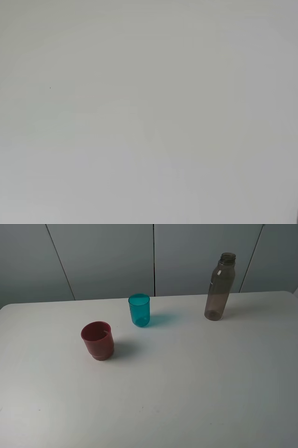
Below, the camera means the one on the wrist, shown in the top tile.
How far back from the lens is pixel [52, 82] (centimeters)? 46.1 centimeters.
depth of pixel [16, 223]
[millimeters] 360 millimeters.
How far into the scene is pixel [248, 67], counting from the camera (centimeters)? 45.5 centimeters.
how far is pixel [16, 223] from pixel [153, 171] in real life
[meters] 0.142 meters.
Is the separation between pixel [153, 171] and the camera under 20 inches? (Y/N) Y.
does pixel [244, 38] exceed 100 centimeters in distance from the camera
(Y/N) N.
